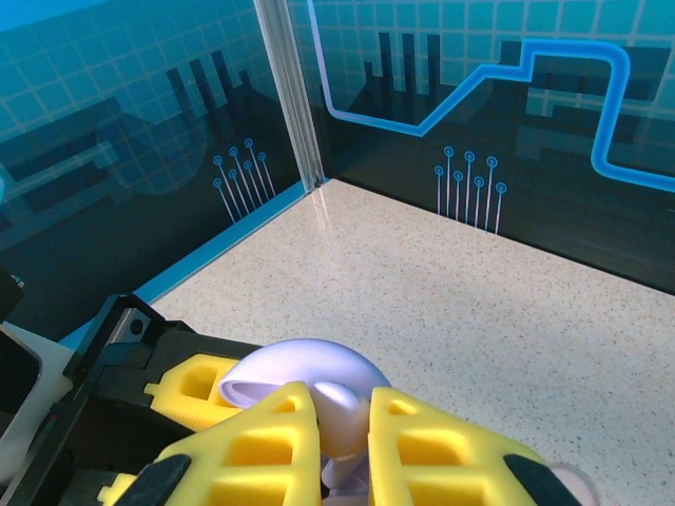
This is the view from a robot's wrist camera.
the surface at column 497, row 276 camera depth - 0.61m
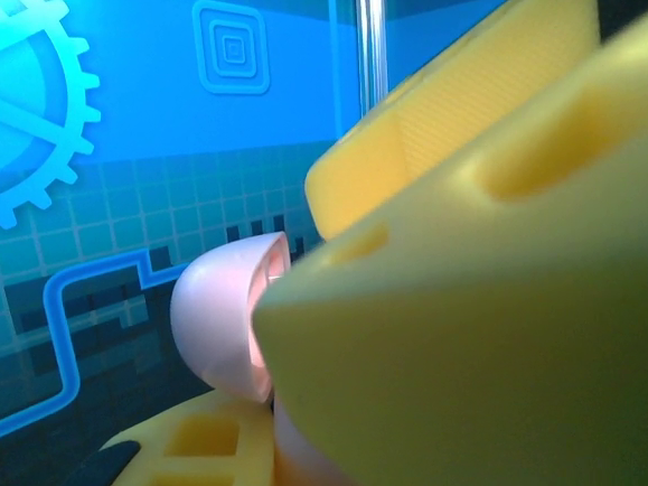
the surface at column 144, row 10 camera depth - 0.50m
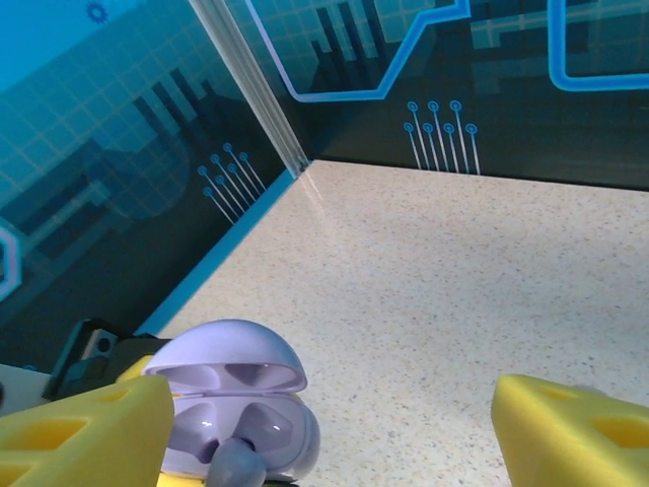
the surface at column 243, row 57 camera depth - 0.77m
